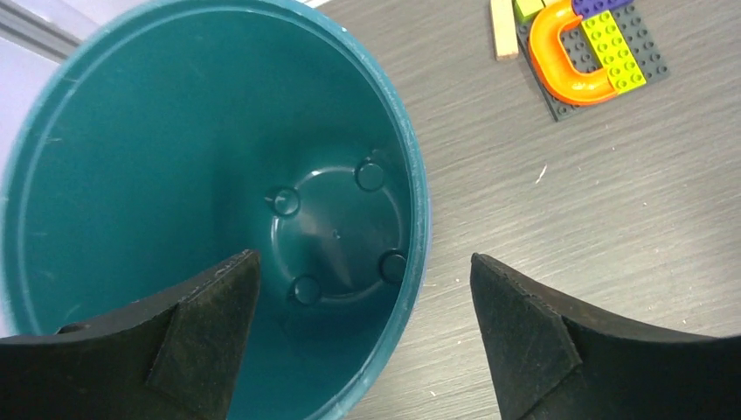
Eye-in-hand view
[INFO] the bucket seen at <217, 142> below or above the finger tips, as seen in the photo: Above.
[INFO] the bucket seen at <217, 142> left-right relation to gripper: Left.
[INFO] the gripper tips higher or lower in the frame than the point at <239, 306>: Higher.
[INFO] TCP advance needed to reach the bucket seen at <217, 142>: 17 cm.
